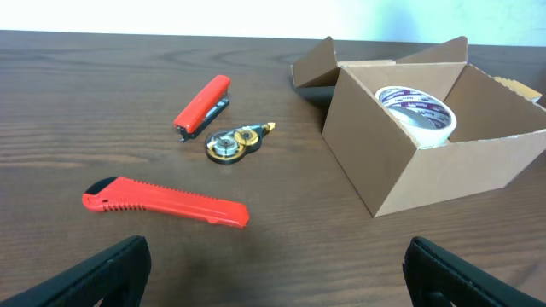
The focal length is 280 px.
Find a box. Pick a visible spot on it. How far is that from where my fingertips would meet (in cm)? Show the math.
Where the fingertips would meet: at (272, 252), depth ≈ 9.5 cm
Box: at (406, 176), depth ≈ 24.0 cm
Forward = object depth − fingertip depth = 24.0 − 9.5 = 14.5 cm
Right of the fingertips ≈ 11.5 cm
Down from the fingertips ≈ -1.5 cm
Straight-line distance = √(forward² + right² + down²) = √(14.5² + 11.5² + (-1.5)²) = 18.6 cm
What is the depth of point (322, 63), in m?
0.339
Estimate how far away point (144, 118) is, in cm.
35.1
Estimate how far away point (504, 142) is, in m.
0.249
